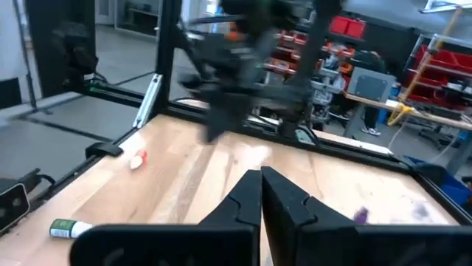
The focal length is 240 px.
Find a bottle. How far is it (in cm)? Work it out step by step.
Pixel: (66, 228)
Edge pixels: (69, 237), (72, 220)
Span in pixels = √((72 - 69)² + (237 - 220)²) = 17 px
Physical span ≈ 1.9 cm
Depth = focal length · physical span / span in pixels = 240 · 1.9 / 17 = 26.8 cm
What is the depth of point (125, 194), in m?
0.361
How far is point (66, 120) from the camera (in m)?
2.096
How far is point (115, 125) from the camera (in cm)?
221.6
